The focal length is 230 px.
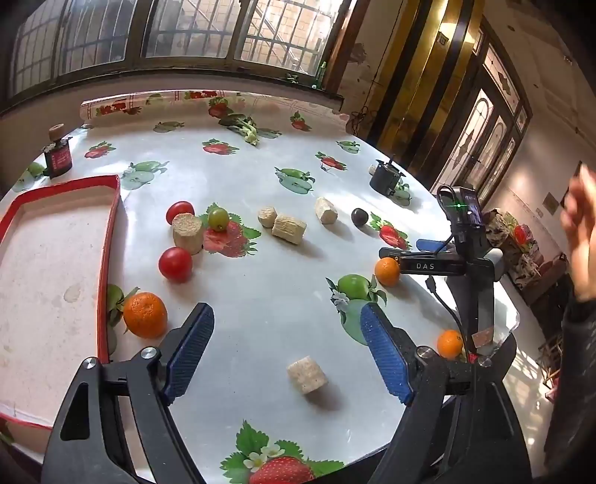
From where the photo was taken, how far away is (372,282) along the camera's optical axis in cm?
26.7

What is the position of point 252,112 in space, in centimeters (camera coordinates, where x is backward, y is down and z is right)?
(-61.9, -40.4, -10.3)

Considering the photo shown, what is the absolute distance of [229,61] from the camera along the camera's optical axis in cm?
104.3

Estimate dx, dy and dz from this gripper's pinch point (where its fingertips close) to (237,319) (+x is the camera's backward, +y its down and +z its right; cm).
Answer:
(-5.9, 3.1, -4.3)

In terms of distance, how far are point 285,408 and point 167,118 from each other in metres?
0.684

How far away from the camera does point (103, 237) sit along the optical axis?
201mm

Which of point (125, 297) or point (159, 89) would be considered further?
point (159, 89)

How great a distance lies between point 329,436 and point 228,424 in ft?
0.256

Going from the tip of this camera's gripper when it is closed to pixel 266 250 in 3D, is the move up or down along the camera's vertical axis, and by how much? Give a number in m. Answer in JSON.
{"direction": "up", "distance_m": 0.027}

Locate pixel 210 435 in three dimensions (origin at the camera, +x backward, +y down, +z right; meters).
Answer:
(-0.113, 0.134, -0.053)

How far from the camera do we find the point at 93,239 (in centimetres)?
19.3

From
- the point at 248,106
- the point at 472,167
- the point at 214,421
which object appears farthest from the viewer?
the point at 472,167

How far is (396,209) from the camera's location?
0.443 meters

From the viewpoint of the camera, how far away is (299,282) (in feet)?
0.783

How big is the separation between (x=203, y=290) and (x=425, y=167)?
8.492 feet

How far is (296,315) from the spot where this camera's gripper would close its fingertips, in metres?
0.085

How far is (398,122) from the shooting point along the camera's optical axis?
1218 millimetres

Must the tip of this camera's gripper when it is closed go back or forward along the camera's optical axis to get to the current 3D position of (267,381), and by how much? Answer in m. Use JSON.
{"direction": "forward", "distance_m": 0.026}

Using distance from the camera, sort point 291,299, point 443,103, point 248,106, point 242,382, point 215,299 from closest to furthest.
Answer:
point 242,382, point 215,299, point 291,299, point 248,106, point 443,103

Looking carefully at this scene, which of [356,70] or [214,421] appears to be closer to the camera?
[214,421]

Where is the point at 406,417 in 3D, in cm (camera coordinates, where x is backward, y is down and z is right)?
(-4.7, 5.2, 3.6)

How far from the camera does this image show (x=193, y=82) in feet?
3.293

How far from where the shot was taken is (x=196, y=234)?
21.5 centimetres

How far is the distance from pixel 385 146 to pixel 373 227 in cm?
130.7

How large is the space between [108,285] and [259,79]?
137.9 centimetres

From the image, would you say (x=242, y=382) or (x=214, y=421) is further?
(x=242, y=382)

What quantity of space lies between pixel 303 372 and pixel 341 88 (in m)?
1.630
